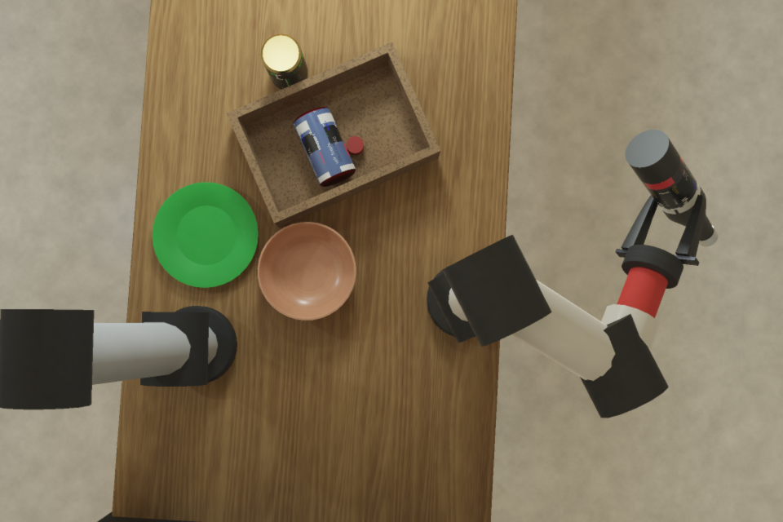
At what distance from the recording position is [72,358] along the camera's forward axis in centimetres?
104.0

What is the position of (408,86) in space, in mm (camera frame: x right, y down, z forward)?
(28, -289, 1548)

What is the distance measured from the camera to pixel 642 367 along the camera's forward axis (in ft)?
3.863

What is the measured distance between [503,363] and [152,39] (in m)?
1.295

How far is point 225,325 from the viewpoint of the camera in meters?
1.564

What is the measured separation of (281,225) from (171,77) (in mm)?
327

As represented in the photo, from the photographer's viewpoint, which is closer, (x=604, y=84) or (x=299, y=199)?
(x=299, y=199)

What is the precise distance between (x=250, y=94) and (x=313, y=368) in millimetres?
488

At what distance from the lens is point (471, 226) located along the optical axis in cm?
160.9

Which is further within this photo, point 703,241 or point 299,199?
point 299,199

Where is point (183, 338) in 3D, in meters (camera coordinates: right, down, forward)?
(-0.305, 0.114, 1.369)

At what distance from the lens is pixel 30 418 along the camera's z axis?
2478mm

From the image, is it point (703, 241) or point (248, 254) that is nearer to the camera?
point (703, 241)

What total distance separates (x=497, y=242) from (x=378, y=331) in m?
0.533

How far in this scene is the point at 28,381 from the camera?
3.343 ft

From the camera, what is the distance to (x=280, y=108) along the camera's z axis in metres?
1.606

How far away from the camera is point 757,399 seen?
8.125ft
